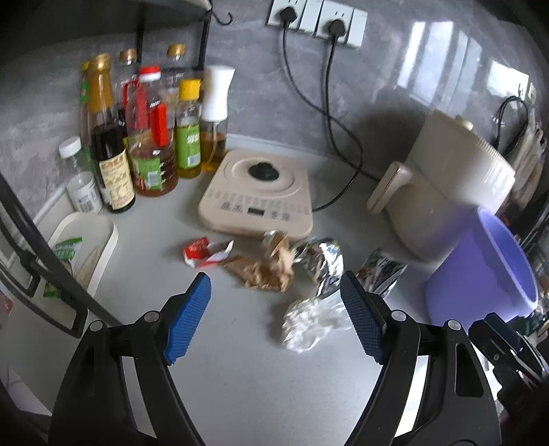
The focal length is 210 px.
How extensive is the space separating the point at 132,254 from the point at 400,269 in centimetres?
35.1

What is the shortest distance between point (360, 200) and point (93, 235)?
1.626 ft

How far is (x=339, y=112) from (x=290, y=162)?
15.0cm

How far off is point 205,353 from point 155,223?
8.03 inches

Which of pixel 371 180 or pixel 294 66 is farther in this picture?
pixel 371 180

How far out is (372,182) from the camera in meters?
0.46

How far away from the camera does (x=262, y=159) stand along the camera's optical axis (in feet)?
1.38

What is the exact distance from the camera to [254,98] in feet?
1.23

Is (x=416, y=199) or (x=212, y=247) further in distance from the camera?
(x=416, y=199)

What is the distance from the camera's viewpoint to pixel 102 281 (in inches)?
7.73

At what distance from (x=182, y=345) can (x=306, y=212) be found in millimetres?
277

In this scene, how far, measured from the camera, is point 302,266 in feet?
0.93

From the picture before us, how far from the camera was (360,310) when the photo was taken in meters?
0.08

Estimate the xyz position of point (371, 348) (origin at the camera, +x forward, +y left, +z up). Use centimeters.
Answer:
(6.8, -4.0, -5.2)

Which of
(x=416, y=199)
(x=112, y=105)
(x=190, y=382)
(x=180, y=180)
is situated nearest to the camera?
(x=190, y=382)

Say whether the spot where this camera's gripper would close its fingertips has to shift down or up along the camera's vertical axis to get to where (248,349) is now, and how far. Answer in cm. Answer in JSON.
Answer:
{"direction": "down", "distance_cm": 10.1}

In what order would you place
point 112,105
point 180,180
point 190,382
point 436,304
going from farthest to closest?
point 180,180 > point 436,304 > point 112,105 > point 190,382

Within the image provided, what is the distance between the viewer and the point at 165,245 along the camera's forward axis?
26.3 cm

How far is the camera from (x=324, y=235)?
13.20 inches

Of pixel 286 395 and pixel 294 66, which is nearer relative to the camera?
pixel 286 395

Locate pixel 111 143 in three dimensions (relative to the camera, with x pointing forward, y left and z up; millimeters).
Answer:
(212, 223, 105)

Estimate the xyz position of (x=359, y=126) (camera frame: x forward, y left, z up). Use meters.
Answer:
(0.395, -0.183, 0.201)

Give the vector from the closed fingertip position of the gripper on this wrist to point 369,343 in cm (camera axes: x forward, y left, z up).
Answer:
(-6.1, -4.0, -1.6)

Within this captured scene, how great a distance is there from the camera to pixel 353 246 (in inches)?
13.01

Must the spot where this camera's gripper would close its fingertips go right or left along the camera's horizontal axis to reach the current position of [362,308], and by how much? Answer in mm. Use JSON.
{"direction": "right", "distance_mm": 39}

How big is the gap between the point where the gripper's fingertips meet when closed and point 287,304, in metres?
0.13

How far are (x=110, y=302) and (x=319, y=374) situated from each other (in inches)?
10.05
